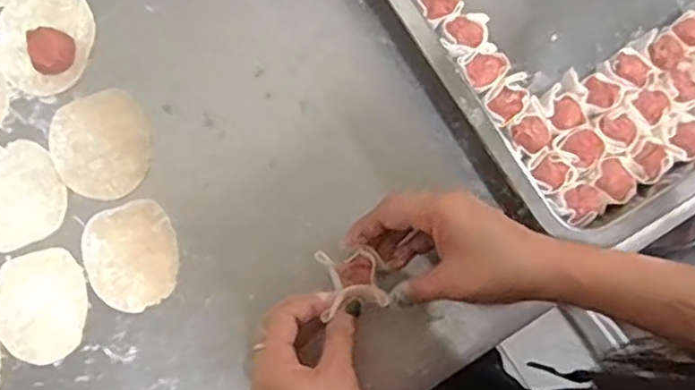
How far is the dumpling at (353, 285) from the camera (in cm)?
44.7
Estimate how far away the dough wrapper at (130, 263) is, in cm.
49.9
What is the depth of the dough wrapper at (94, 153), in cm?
51.4
